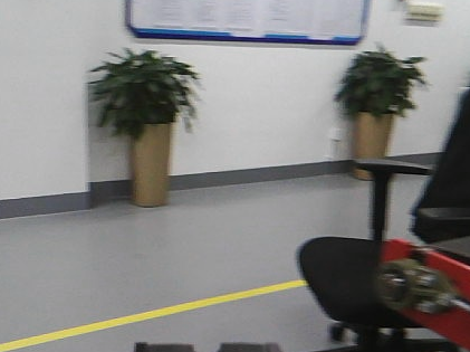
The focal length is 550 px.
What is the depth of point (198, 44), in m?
3.390
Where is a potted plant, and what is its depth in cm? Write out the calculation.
Pixel: (143, 89)
Edges: (133, 201), (147, 50)
Size in the image = √((147 − 133)² + (201 − 50)²) = 152 px
Physical size ≈ 90.2 cm
Depth = focal length × physical size / size in the image = 550 × 90.2 / 152 = 326.4 cm
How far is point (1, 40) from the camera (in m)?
2.731
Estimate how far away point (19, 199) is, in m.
3.032
